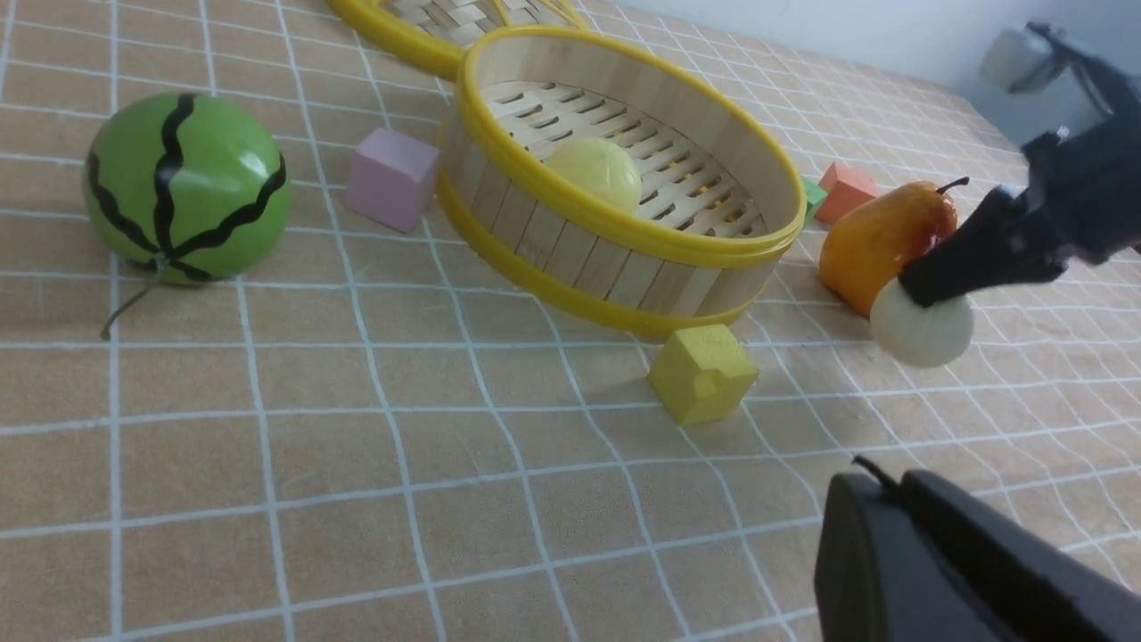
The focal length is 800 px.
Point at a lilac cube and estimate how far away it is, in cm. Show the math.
Pixel: (394, 168)
Endpoints: (375, 221), (409, 137)
Size in pixels = √((409 - 375)² + (221 - 137)²) = 91 px
Actual size ≈ 4.7 cm
Distance from the camera = focal length · actual size / size in pixels = 800 · 4.7 / 91 = 41.3 cm
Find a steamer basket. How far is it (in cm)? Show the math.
Pixel: (660, 270)
Endpoints: (454, 102), (772, 269)
Size in pixels = √((772 - 454)² + (269 - 102)²) = 359 px
Actual size ≈ 19.6 cm
Distance from the camera = focal length · actual size / size in pixels = 800 · 19.6 / 359 = 43.7 cm
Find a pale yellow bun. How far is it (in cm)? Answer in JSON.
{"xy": [921, 333], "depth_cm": 45.2}
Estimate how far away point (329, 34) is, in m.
0.546
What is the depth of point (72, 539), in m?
0.255
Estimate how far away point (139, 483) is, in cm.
27.5
